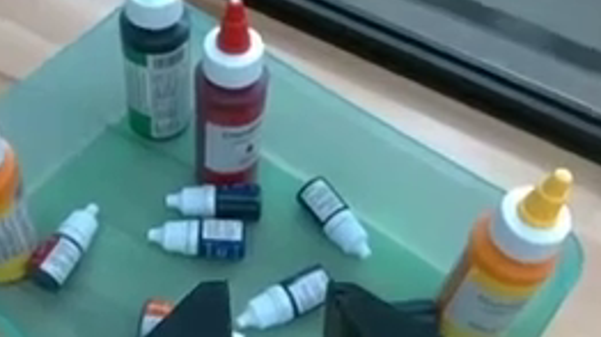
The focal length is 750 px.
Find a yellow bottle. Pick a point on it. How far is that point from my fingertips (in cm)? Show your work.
Where the fingertips would meet: at (291, 323), depth ≈ 10.9 cm
Yellow bottle: at (524, 230), depth ≈ 28.8 cm
Ahead = object depth − fingertip depth = 28.8 − 10.9 = 17.9 cm
Right of the fingertips ≈ 10.8 cm
Down from the fingertips ≈ -0.5 cm
Total distance = √(ahead² + right² + down²) = √(17.9² + 10.8² + (-0.5)²) = 20.9 cm
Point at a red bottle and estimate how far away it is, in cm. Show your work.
Position in the image: (232, 76)
Edge pixels: (196, 91), (267, 91)
Span in pixels = 267 − 196 = 71 px
Real span ≈ 3.4 cm
Depth = focal length × real span ÷ span in pixels = 750 × 3.4 ÷ 71 = 35.9 cm
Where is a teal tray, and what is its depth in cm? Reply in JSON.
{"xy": [90, 163], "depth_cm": 41.7}
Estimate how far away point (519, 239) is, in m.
0.289
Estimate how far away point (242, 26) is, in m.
0.319
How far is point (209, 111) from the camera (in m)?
0.350
